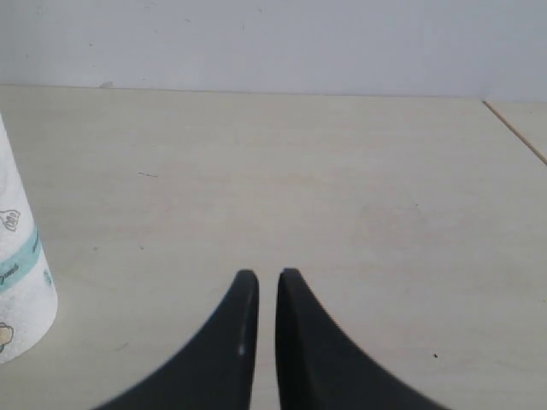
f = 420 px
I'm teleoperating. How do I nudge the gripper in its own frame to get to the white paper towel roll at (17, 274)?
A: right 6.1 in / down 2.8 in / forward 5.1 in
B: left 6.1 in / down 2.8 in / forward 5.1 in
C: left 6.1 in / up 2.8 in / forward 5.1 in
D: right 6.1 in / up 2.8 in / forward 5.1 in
B: left 6.1 in / down 2.8 in / forward 5.1 in
